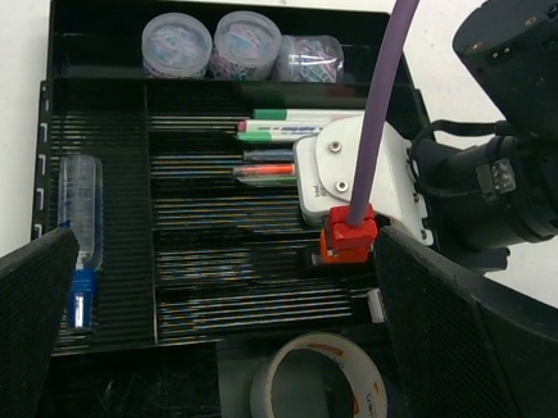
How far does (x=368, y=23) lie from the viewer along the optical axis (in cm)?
50.0

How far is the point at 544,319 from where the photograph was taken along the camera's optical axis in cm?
8.4

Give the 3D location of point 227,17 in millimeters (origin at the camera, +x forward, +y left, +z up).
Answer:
(439, 46, 173)

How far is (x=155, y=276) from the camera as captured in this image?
0.380m

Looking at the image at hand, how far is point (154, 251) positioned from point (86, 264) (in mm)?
54

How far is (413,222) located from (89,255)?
0.228 m

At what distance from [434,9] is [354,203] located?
1.546 ft

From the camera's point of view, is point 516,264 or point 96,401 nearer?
point 96,401

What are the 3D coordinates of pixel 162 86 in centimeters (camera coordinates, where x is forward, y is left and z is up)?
(40.9, 9.8, 10.3)

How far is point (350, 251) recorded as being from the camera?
0.231 meters

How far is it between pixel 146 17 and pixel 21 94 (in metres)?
0.131

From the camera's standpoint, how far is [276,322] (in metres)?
0.392

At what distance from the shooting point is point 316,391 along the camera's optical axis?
38.3cm

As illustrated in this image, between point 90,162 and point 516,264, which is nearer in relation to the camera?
point 90,162

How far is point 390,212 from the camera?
0.237 m

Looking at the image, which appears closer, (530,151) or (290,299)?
(530,151)

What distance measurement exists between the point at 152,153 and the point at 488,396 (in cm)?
36.9

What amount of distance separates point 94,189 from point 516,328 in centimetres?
34.5

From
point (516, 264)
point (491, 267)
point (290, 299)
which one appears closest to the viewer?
point (491, 267)

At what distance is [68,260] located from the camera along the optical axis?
142mm

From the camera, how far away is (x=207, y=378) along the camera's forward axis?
1.199 ft

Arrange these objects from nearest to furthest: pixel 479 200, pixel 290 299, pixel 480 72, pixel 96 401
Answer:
pixel 480 72 → pixel 479 200 → pixel 96 401 → pixel 290 299

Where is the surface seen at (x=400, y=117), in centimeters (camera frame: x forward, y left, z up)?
(47.5, -11.4, 8.7)
